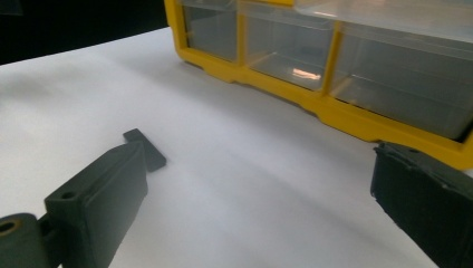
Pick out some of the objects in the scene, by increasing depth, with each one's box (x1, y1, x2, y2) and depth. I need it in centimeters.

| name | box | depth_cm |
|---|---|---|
| yellow plastic drawer organizer | [165, 0, 473, 169] | 20.3 |
| dark gray plastic piece | [123, 128, 166, 172] | 20.9 |

